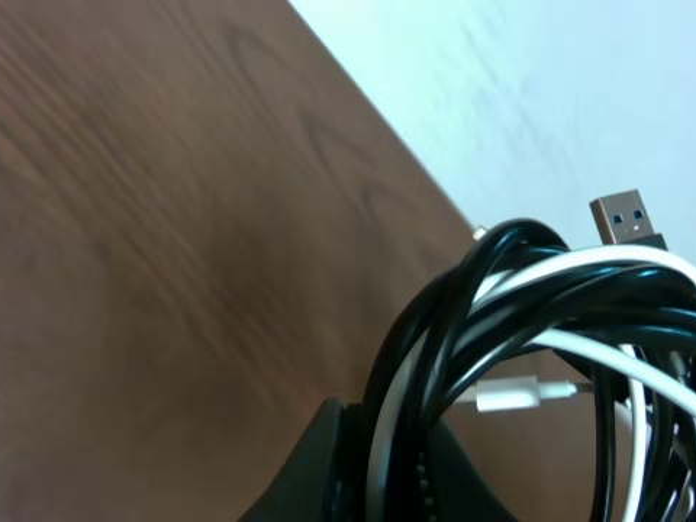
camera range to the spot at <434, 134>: 55.2 centimetres
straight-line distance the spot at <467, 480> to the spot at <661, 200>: 53.7 centimetres
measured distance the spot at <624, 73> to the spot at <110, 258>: 46.4 centimetres
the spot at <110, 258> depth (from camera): 33.6 centimetres
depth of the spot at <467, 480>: 6.3 centimetres
